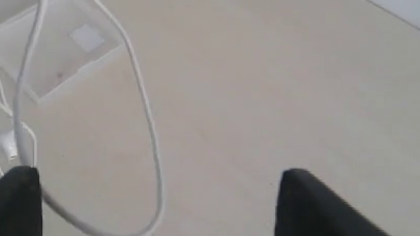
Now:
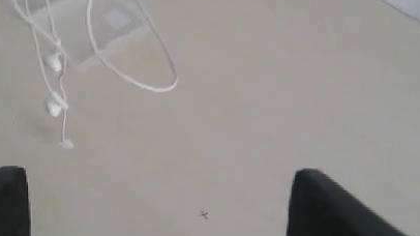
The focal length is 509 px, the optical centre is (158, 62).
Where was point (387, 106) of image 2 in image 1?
[406, 138]
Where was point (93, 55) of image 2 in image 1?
[58, 85]
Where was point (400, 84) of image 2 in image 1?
[419, 111]
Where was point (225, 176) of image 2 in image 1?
[223, 235]
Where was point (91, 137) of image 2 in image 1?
[58, 190]
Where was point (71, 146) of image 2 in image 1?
hidden
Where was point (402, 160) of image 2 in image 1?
out of view
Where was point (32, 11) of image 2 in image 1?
out of view
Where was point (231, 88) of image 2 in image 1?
[225, 121]
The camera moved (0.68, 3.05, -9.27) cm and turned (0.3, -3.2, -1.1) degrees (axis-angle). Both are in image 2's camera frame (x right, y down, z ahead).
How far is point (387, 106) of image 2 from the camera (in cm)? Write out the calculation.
Same point in image 1: (406, 138)
Lens distortion: small
Without the rotation = (406, 138) rotated by (-0.3, 3.2, 1.1) degrees = (441, 148)
Parallax in x = 441 − 387 = 54 px
Pixels from centre = 441 − 158 = 283 px
Depth = (focal length × move right − pixels from centre × move ahead) ÷ parallax = (509 × 0.68 − 283 × (-9.27)) ÷ 54 = (346.12 − (-2623.41)) ÷ 54 = 2969.53 ÷ 54 = 55.0 cm
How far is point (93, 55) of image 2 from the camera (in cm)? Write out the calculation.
Same point in image 1: (58, 85)
Lens distortion: small
Without the rotation = (58, 85) rotated by (-0.3, 3.2, 1.1) degrees = (87, 86)
Parallax in y = 86 − 55 = 31 px
Pixels from centre = 86 − 62 = 24 px
Depth = (focal length × move down − pixels from centre × move ahead) ÷ parallax = (509 × 3.05 − 24 × (-9.27)) ÷ 31 = (1552.45 − (-222.48)) ÷ 31 = 1774.93 ÷ 31 = 57.3 cm
